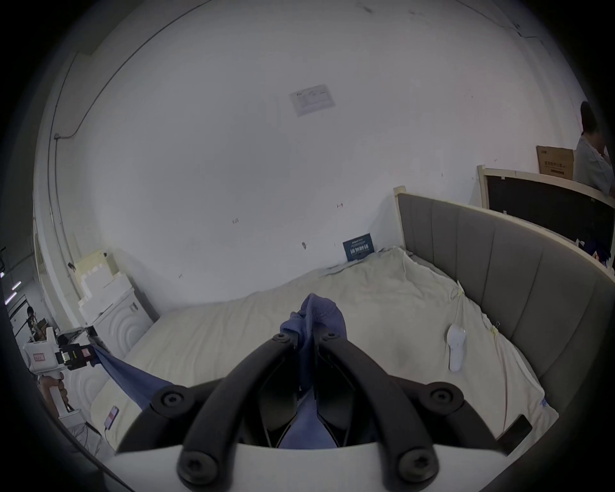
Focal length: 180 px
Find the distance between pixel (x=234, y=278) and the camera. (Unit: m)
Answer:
1.167 m.
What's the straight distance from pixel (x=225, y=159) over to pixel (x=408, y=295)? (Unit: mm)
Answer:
1154 mm.
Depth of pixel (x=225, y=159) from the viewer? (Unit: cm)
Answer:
92.3 cm.
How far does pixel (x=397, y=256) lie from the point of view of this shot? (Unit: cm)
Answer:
89.1 cm.
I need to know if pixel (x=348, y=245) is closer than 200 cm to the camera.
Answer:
Yes.
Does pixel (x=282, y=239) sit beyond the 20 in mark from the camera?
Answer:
Yes.
